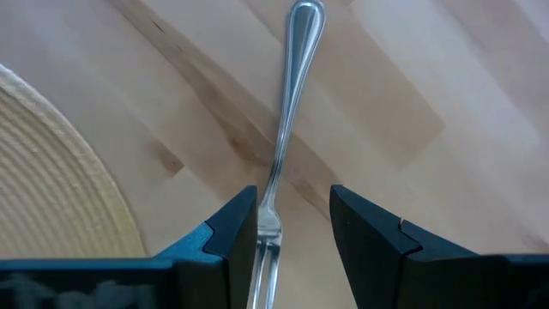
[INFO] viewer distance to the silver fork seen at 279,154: 16 centimeters
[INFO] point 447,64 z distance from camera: 17 centimeters
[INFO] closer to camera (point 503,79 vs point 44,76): point 44,76
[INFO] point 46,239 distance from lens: 15 centimeters
